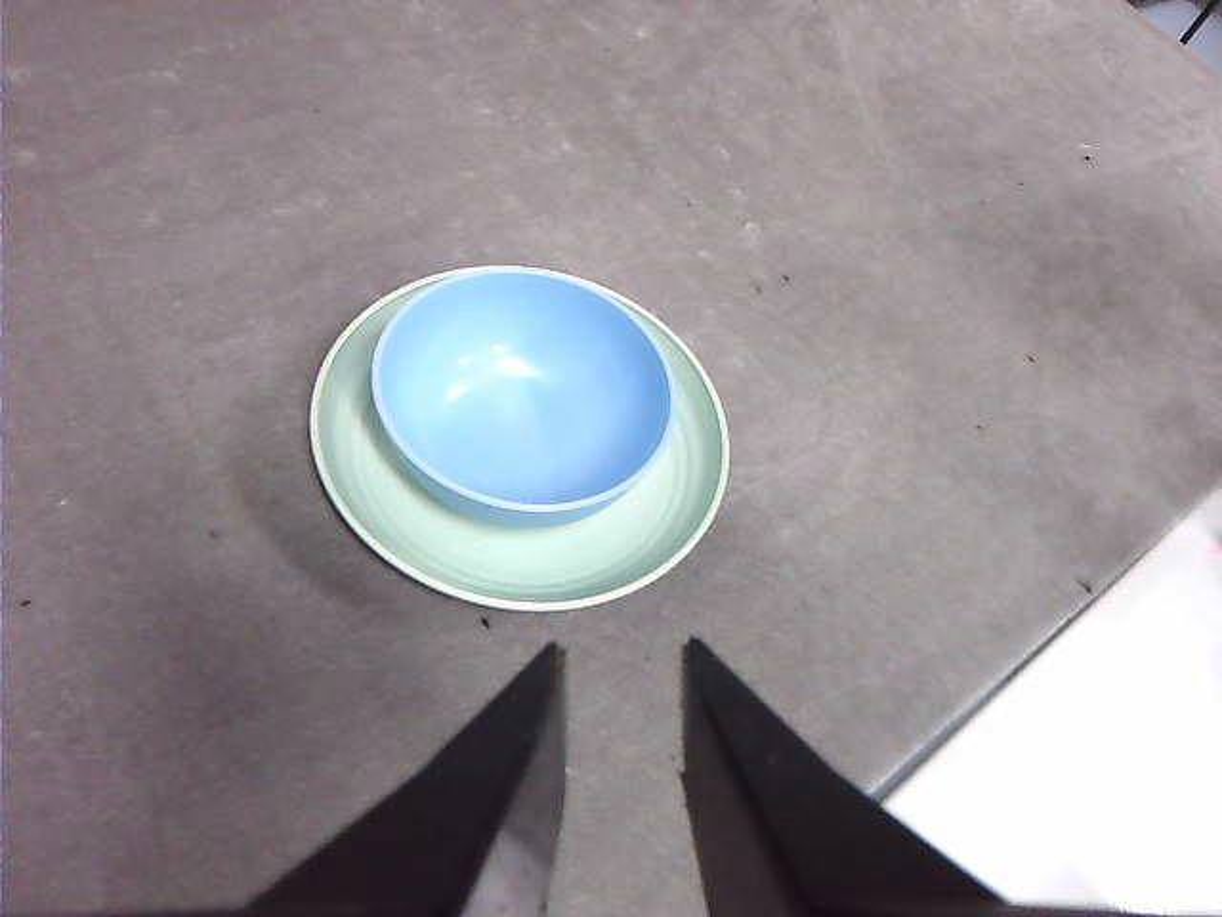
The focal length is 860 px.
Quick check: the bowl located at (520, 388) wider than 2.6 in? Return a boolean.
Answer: true
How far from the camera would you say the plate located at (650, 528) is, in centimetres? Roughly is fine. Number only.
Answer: 41
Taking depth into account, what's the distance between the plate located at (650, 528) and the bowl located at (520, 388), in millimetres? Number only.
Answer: 102
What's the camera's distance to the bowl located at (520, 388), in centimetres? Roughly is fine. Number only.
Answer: 45
